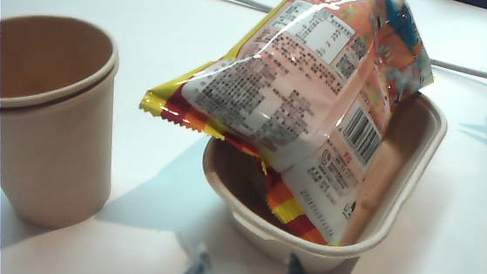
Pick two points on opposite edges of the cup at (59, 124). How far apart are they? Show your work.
Actual span ~ 11.6 cm
Opposite edges: (59, 17), (59, 228)
Span in the image = 228 - 17 = 211 px
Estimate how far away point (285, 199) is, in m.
0.22
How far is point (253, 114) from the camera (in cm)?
19.9
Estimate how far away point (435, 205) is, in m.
0.29
